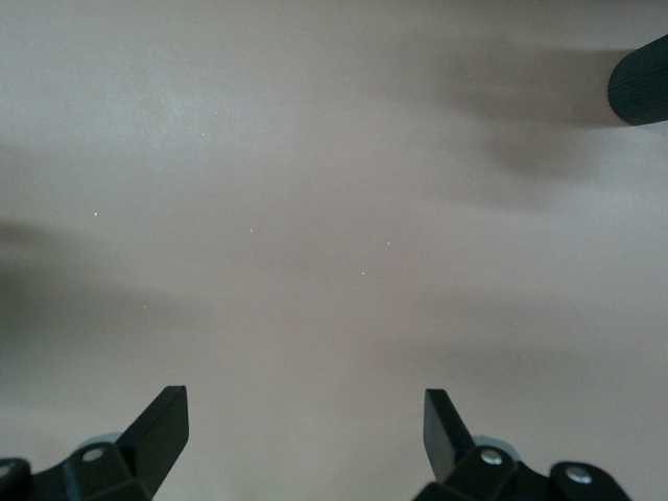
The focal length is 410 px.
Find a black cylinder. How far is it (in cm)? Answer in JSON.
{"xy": [639, 81], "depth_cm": 45.4}
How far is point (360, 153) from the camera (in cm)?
54.3
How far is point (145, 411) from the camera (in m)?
0.129
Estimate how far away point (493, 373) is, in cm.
58.9
